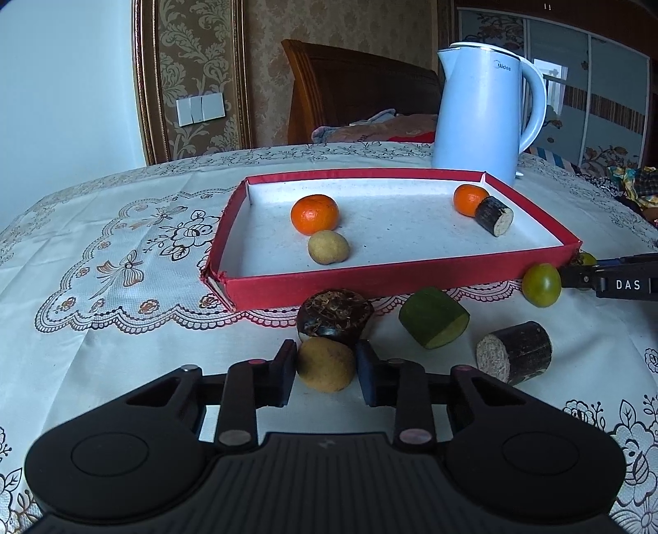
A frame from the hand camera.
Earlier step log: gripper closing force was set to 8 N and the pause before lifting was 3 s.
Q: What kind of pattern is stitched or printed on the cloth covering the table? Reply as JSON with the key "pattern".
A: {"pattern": "floral"}
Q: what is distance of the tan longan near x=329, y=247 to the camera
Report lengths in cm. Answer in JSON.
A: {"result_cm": 23.0}
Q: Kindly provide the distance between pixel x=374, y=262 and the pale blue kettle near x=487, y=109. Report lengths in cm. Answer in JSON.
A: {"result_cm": 32.6}
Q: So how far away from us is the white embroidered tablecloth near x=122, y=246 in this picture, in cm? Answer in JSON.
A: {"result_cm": 28.4}
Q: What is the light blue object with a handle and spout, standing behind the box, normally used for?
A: Heating or pouring water
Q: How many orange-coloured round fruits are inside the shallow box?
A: There are two orange-coloured round fruits in the box.
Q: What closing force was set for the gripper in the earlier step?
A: The gripper closing force was set to 8 N.
